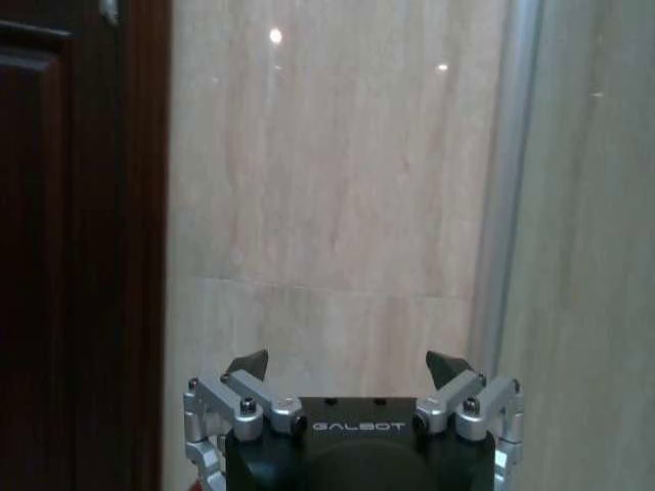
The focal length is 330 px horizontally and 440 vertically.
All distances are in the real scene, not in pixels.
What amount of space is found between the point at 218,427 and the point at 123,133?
0.43 metres

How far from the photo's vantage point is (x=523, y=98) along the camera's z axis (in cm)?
50.3

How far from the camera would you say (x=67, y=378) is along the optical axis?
0.59 metres

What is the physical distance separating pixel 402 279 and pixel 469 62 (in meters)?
0.28

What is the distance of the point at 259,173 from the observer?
0.50 meters

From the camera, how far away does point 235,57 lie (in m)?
0.47

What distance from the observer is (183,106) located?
1.549 ft

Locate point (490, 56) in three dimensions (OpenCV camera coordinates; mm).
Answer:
(258, -235, 526)

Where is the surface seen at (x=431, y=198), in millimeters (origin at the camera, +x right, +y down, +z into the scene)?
(165, -65, 538)

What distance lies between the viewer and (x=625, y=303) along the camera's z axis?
60.1 cm

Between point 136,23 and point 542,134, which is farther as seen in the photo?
point 542,134

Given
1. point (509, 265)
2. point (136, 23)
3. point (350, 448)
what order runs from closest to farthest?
point (350, 448) < point (136, 23) < point (509, 265)

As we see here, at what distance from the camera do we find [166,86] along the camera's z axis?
448mm

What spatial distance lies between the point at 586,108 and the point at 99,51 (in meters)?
0.81

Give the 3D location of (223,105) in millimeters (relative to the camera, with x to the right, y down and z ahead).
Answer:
(-154, -160, 480)

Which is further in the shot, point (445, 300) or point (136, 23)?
point (445, 300)

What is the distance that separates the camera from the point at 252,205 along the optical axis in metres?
0.50

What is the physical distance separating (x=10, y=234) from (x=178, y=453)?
0.39 metres

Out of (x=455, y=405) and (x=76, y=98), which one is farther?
(x=76, y=98)

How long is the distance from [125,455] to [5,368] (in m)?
0.28

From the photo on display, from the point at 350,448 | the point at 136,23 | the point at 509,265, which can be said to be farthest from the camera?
the point at 509,265

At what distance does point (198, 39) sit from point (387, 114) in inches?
11.31

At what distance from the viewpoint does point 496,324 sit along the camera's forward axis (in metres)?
0.53
